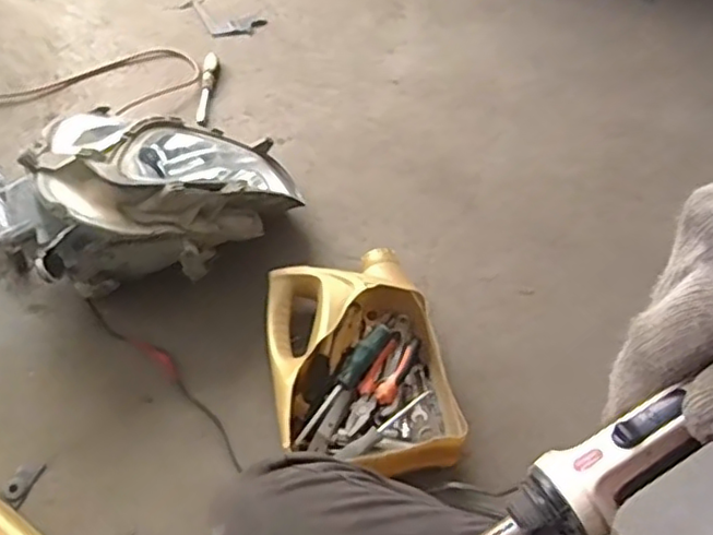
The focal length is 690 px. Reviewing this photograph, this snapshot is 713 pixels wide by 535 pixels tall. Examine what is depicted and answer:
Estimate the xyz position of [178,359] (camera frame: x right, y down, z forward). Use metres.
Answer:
(-0.237, 0.123, 0.924)

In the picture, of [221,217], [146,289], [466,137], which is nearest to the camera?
[221,217]

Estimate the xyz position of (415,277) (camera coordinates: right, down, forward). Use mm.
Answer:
(84, 15, 985)

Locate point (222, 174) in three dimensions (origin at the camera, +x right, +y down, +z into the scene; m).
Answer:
(-0.196, -0.136, 1.011)

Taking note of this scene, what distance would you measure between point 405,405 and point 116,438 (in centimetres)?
36.6

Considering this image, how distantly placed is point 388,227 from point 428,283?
123mm

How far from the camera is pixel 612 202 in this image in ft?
3.52

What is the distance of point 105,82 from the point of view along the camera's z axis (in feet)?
3.96

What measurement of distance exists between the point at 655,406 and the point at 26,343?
2.916 ft

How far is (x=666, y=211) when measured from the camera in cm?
105.4

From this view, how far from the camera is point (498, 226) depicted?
104.1cm

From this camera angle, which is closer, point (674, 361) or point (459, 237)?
point (674, 361)

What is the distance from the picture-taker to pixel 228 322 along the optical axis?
0.97 m

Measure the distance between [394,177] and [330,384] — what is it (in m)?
0.39

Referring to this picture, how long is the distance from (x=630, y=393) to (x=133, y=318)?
0.82 m

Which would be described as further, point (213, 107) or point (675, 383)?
point (213, 107)

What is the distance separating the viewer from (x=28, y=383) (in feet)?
2.94

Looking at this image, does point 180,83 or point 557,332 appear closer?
point 557,332

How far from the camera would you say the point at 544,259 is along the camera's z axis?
1.01 metres

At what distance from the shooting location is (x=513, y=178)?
1.10 m

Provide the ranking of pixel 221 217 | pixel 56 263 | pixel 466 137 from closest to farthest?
1. pixel 56 263
2. pixel 221 217
3. pixel 466 137

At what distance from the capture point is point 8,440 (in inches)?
33.59

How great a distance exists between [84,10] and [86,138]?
0.57m
